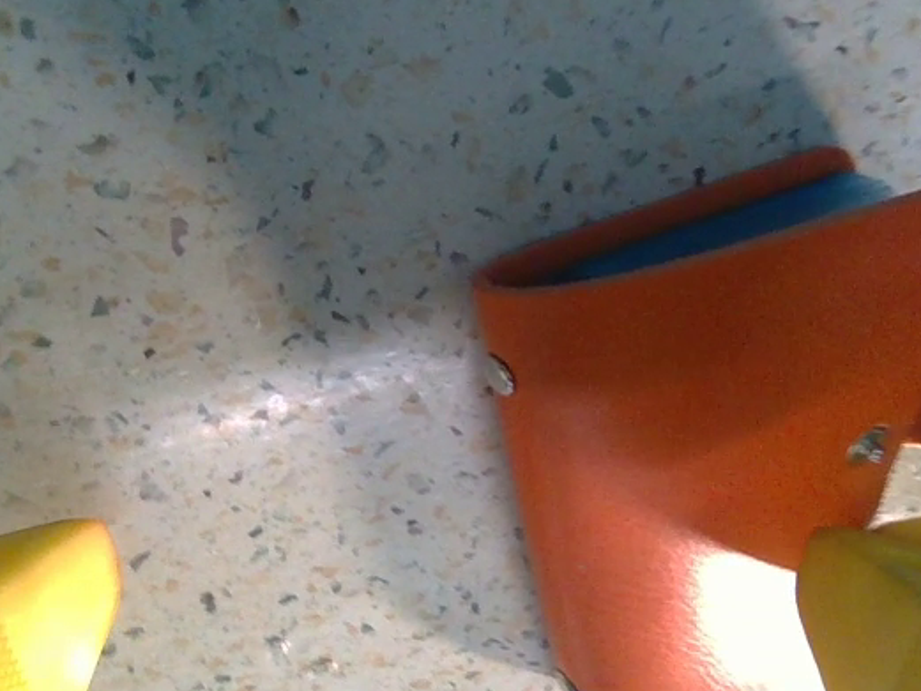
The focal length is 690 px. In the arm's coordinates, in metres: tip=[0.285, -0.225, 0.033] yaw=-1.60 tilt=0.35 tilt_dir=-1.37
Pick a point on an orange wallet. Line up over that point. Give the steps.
Orange wallet: at (715, 398)
Where the gripper would land: (409, 468)
Error right in the picture ≈ 0.042 m
Error up in the picture ≈ 0.016 m
Picture right, in the arm's axes = (cos(yaw), sin(yaw)) = (cos(-1.60), sin(-1.60)) = (-0.029, -1.000)
Picture up, in the arm's axes = (-sin(yaw), cos(yaw)) = (1.000, -0.029)
Move = error right · picture right + error up · picture up = 0.042 · (-0.029, -1.000) + 0.016 · (1.000, -0.029) = (0.015, -0.042) m
Goal = tip + move = (0.285, -0.225) + (0.015, -0.042) = (0.300, -0.267) m
Distance to move = √(0.015² + (-0.042)²) = 0.045 m
Lined up before the move (within 0.02 m)? 0.045 ≥ 0.02, so no
